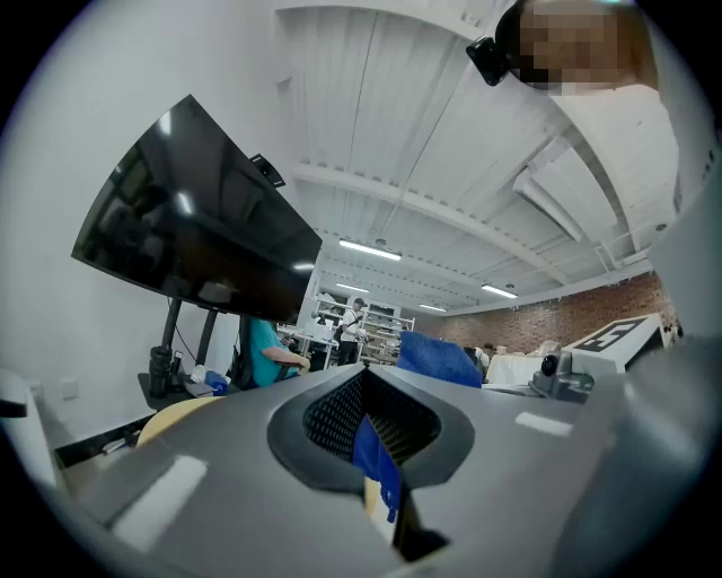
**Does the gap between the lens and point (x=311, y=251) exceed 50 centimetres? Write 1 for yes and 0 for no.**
1

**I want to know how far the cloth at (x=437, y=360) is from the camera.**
The cloth at (x=437, y=360) sits about 12.6 centimetres away.

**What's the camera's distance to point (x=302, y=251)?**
Roughly 115.8 centimetres from the viewpoint.

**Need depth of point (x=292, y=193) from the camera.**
The camera is 215.1 centimetres from point (x=292, y=193).

